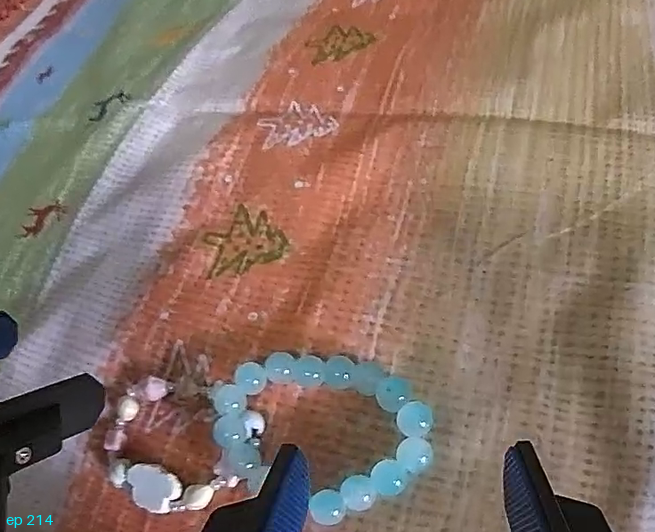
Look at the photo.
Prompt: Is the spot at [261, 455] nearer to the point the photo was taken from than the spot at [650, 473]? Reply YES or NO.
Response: NO

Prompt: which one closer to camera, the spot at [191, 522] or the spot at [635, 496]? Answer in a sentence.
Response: The spot at [635, 496] is closer.

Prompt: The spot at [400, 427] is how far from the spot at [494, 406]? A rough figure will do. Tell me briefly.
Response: Approximately 3 centimeters.

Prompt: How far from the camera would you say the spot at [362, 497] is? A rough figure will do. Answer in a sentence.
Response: That's 16 centimeters.

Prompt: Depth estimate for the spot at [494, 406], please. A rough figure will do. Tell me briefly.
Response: Close to 17 centimeters.

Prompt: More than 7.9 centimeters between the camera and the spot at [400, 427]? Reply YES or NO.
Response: YES

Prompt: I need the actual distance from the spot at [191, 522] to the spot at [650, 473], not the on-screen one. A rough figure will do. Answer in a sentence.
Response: I get 16 centimeters.

